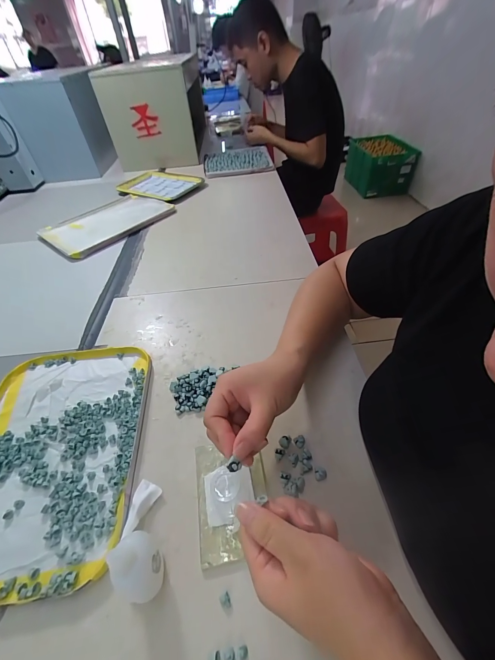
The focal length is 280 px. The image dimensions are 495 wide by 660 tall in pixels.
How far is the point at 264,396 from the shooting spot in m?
0.246

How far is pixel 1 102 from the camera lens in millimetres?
878

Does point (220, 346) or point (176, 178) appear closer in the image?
point (220, 346)

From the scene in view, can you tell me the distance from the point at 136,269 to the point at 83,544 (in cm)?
48.0

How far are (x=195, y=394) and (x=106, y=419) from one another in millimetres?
113

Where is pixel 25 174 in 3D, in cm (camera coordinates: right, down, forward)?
(-77.2, -54.2, 96.6)

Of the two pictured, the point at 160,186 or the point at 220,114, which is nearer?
the point at 160,186

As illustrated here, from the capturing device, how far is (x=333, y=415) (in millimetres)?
342

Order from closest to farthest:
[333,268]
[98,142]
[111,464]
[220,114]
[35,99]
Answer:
1. [111,464]
2. [333,268]
3. [35,99]
4. [98,142]
5. [220,114]

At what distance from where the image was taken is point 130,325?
475mm

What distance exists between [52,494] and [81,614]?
0.109 meters

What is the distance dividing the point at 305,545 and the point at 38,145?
57.02 inches

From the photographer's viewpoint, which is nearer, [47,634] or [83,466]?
[47,634]

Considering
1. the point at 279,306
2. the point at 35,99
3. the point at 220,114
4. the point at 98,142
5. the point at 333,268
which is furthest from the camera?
the point at 220,114

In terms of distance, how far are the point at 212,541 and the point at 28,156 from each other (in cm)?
131.8

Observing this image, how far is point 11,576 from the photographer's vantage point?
24.8 centimetres

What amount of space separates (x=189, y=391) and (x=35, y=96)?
115.6cm

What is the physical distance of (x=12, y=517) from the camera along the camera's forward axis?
28.1 centimetres

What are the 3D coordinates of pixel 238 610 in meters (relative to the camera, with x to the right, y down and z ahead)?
(-0.007, 0.227, 0.225)

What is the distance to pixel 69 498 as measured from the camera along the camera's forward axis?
0.286m

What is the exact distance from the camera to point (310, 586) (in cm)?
16.7

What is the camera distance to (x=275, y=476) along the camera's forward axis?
0.293 m

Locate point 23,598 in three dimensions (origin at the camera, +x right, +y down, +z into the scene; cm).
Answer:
(-18.9, 22.8, 23.5)
